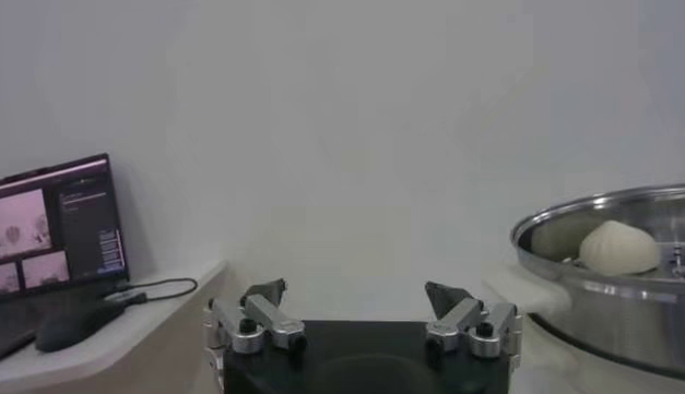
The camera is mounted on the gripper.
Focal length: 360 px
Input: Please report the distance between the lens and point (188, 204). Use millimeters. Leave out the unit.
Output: 724
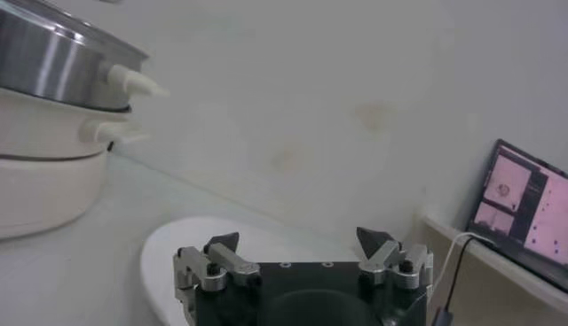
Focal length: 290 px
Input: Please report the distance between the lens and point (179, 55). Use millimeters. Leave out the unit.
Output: 633
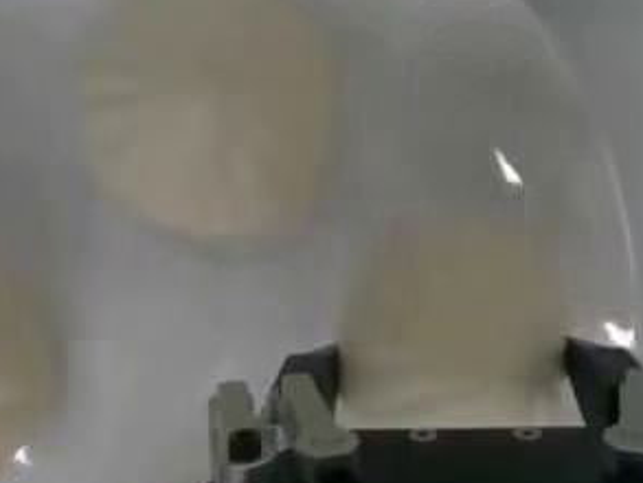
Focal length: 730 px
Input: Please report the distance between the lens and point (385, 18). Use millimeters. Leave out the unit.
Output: 237
